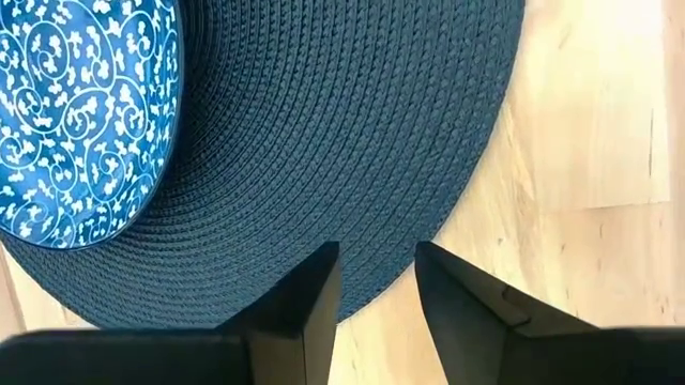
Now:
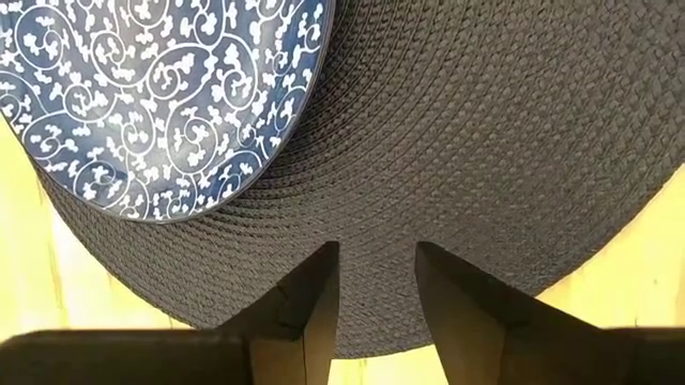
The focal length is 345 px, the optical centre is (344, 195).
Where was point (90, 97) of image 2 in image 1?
[20, 146]
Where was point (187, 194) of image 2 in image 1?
[105, 219]
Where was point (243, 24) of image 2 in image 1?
[129, 65]
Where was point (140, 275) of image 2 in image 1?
[87, 301]
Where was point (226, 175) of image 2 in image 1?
[132, 198]
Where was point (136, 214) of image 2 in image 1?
[64, 243]
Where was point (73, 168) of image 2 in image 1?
[10, 211]
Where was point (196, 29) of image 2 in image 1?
[94, 75]
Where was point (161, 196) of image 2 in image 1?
[84, 224]
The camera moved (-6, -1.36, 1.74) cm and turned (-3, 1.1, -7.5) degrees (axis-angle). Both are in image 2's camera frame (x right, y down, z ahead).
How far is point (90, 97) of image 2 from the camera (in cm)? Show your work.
Same point in image 1: (20, 146)
Lens distortion: small
Without the rotation = (20, 146) rotated by (3, -1.1, 7.5) degrees = (14, 83)
Shift in x = 14 - 90 = -76 px
Pixels from centre = 14 - 344 = -330 px
Depth = (focal length * move right - pixels from centre * move ahead) / shift = (345 * (-6) - (-330) * 1.74) / (-76) = (-2070 - (-574.2)) / (-76) = -1495.8 / (-76) = 19.7 cm
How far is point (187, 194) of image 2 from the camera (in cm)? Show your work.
Same point in image 1: (105, 219)
Lens distortion: small
Without the rotation = (105, 219) rotated by (3, -1.1, 7.5) degrees = (95, 169)
Shift in x = 95 - 187 = -92 px
Pixels from centre = 95 - 344 = -249 px
Depth = (focal length * move right - pixels from centre * move ahead) / shift = (345 * (-6) - (-249) * 1.74) / (-92) = (-2070 - (-433.26)) / (-92) = -1636.74 / (-92) = 17.8 cm
